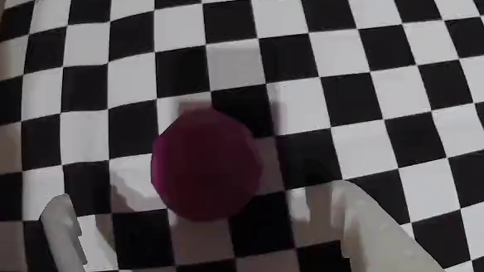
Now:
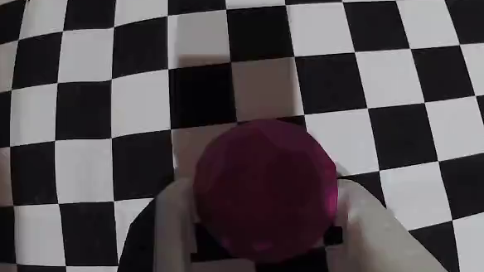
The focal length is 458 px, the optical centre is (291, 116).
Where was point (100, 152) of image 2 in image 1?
[98, 120]
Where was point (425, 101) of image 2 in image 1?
[371, 70]
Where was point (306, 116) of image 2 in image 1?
[267, 84]
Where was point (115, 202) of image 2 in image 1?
[110, 160]
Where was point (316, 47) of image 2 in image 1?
[276, 30]
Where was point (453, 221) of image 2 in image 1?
[399, 168]
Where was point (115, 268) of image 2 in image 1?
[109, 215]
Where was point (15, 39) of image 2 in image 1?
[25, 34]
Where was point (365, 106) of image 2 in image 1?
[317, 75]
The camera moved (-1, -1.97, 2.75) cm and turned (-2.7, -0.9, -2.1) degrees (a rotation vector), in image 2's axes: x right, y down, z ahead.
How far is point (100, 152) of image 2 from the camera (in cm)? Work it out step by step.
In image 1: (98, 120)
Lens distortion: too large to triangulate
Depth ~ 13.1 cm
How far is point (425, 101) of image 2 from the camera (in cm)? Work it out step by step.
In image 1: (371, 70)
Lens distortion: too large to triangulate
Depth ~ 14.5 cm
